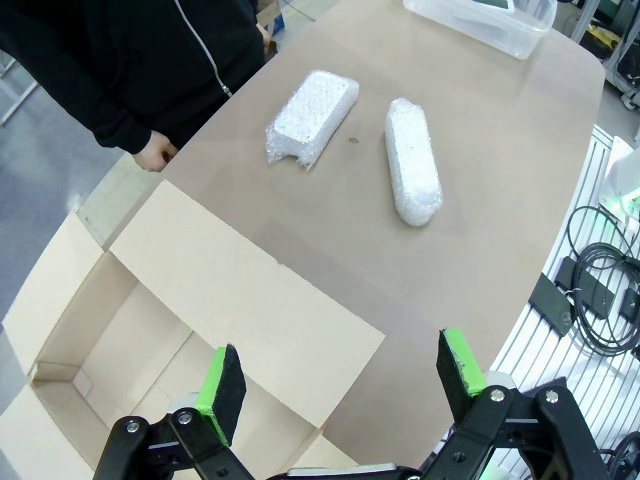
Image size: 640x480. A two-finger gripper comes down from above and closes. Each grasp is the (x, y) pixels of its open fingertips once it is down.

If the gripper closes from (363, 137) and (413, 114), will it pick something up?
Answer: No

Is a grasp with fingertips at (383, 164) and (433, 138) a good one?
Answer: Yes

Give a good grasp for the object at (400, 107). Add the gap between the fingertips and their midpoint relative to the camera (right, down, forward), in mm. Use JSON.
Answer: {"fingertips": [[380, 163], [439, 156]], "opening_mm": 88, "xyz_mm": [128, -118, 488]}

